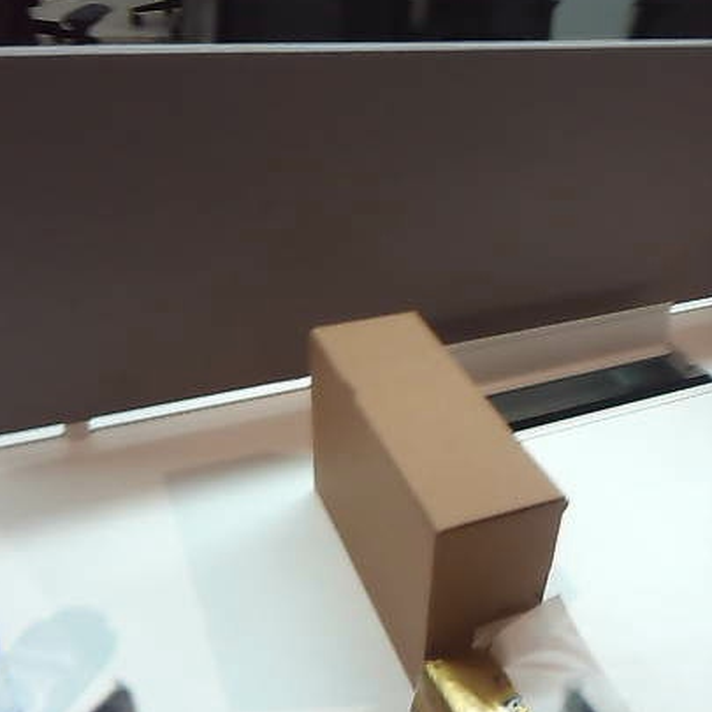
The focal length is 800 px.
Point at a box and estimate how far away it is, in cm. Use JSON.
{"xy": [445, 512], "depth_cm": 47.4}
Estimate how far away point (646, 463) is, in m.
0.81
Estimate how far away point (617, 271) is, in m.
0.96
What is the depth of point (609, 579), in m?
0.68
